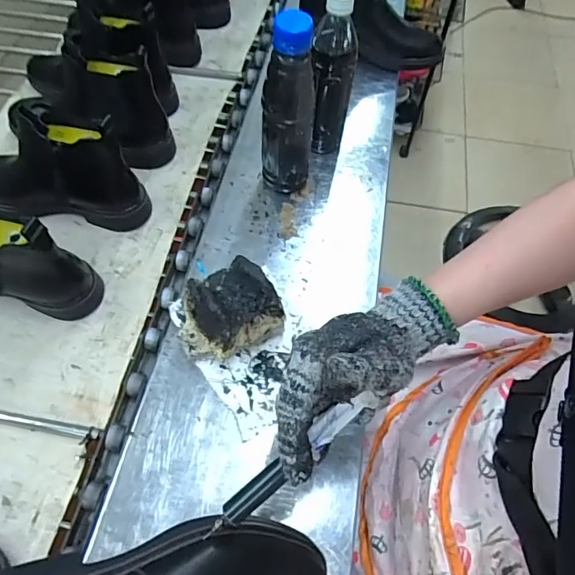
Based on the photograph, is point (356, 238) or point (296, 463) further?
point (356, 238)

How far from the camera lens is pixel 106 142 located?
0.512m

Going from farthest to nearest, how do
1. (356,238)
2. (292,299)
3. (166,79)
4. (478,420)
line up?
(166,79)
(356,238)
(292,299)
(478,420)

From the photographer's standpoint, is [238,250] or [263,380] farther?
[238,250]

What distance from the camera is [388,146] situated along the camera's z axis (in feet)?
2.250

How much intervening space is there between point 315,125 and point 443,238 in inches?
40.55

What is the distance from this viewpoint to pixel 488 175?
1.648 meters

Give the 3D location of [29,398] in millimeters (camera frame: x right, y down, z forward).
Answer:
(-285, 122, 509)

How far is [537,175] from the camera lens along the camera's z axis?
1.659 metres

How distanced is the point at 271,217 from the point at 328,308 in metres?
0.152

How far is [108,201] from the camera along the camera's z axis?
1.929ft

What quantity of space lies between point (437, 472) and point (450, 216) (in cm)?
134.9

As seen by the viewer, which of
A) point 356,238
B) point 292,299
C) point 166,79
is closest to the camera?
point 292,299

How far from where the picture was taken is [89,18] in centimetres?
61.6

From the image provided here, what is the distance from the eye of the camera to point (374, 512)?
1.474 feet

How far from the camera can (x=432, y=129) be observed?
1671mm

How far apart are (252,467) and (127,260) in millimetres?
309

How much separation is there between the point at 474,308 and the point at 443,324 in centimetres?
3.0

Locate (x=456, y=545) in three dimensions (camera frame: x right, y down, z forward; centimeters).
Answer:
(11.7, 17.8, 32.3)

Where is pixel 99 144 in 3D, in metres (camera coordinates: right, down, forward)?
(-0.211, -0.161, 0.512)

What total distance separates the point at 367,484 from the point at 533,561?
0.714 ft

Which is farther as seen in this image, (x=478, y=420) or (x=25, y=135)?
(x=25, y=135)

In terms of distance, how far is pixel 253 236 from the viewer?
589mm
